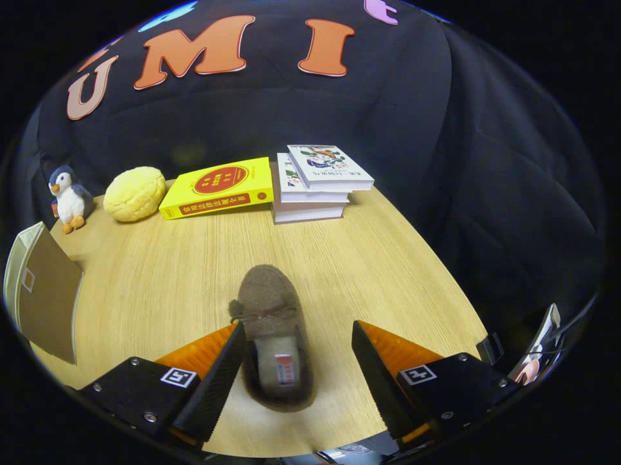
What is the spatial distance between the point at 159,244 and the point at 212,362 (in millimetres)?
374

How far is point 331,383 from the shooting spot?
192 millimetres

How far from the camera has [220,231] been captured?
404 millimetres

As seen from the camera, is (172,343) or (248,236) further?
(248,236)

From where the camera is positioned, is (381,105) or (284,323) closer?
(284,323)

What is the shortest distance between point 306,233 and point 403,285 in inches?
8.69

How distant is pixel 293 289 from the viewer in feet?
0.858

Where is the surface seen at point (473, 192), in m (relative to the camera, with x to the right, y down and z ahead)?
(0.588, -0.171, 0.588)

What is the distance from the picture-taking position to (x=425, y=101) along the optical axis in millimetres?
573

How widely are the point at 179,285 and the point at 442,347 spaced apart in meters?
0.428

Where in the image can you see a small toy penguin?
(67, 199)

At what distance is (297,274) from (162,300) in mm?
234

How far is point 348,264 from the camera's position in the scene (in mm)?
368

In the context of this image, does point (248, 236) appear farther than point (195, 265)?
Yes

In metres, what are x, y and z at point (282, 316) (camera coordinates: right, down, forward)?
(-0.028, 0.099, 0.200)

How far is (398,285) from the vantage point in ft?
1.080

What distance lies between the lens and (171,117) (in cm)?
45.3

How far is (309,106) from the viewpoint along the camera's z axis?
0.564m

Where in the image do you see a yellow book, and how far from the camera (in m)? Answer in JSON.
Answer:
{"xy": [218, 187], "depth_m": 0.427}
